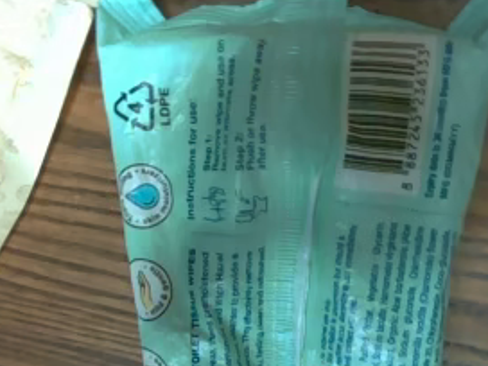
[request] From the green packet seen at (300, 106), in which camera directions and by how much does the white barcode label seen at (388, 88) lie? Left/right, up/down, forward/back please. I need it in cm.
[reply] 1.6 cm right / 0.3 cm up / 0.2 cm back
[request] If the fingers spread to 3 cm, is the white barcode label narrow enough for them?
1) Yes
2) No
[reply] 1
